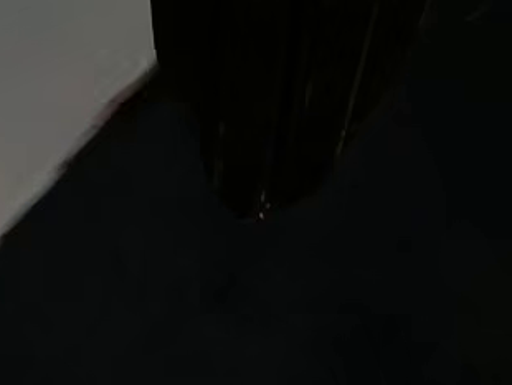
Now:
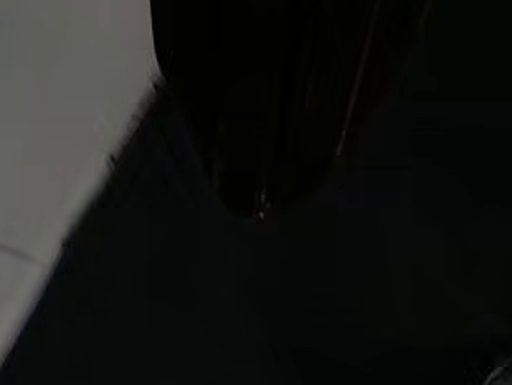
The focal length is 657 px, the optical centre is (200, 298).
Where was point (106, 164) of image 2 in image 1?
[57, 170]
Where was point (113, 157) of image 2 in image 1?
[62, 164]
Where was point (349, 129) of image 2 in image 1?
on the gripper
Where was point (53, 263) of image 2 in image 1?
out of view
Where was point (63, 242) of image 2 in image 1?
out of view
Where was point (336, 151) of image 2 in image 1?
on the gripper
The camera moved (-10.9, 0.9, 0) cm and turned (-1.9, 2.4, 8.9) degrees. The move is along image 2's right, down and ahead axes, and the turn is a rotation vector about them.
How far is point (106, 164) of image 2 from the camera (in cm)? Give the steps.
In image 1: (57, 170)
Lens distortion: small
With the camera's turn undone = (57, 170) rotated by (1.9, -2.4, -8.9) degrees = (7, 172)
Shift in x = 7 - 106 = -99 px
Pixels from centre = 7 - 200 = -193 px
Depth = (focal length * move right - pixels from centre * move ahead) / shift = (657 * (-10.9) - (-193) * 0) / (-99) = (-7161.3 - 0) / (-99) = -7161.3 / (-99) = 72.3 cm
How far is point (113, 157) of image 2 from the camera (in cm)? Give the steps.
In image 1: (62, 164)
Lens distortion: small
With the camera's turn undone = (62, 164) rotated by (1.9, -2.4, -8.9) degrees = (11, 165)
Shift in x = 11 - 113 = -102 px
Pixels from centre = 11 - 200 = -189 px
Depth = (focal length * move right - pixels from centre * move ahead) / shift = (657 * (-10.9) - (-189) * 0) / (-102) = (-7161.3 - 0) / (-102) = -7161.3 / (-102) = 70.2 cm
